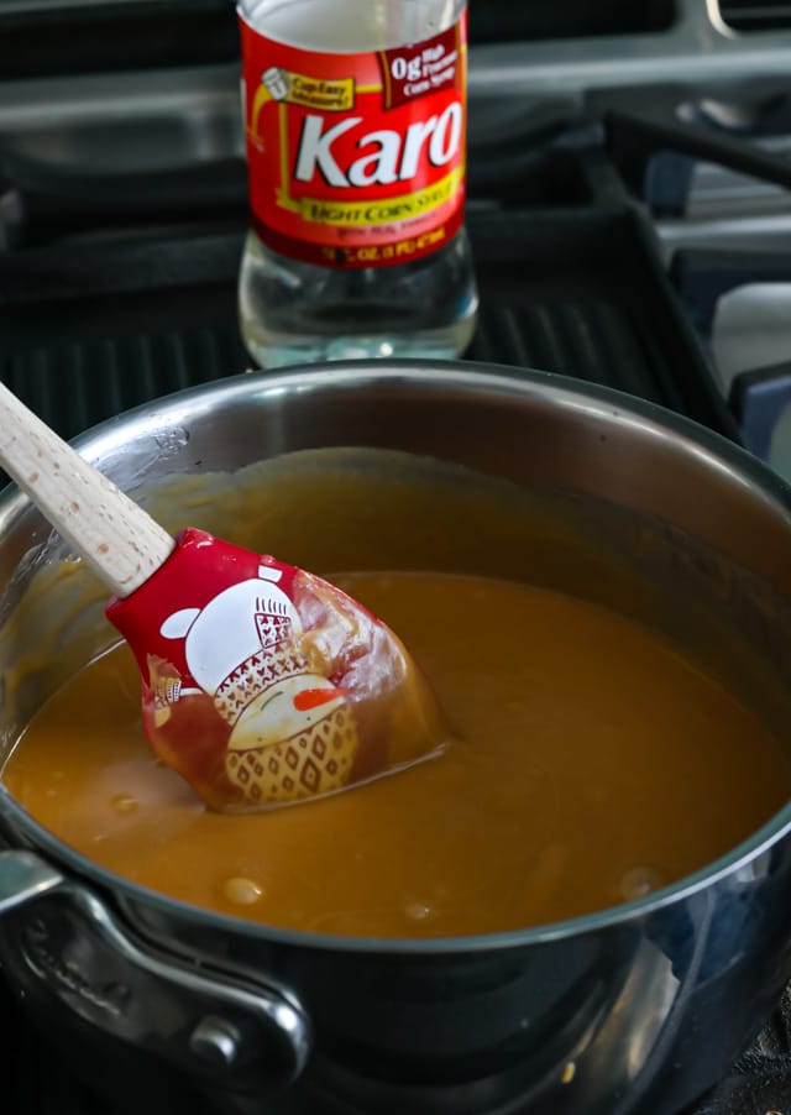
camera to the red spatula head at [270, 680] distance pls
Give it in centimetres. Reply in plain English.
Looks like 56.7 centimeters.

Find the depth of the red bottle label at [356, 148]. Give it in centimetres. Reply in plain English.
Maybe 65.7 centimeters.

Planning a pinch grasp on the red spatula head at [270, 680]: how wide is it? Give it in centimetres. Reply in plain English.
I'd estimate 5.9 centimeters.

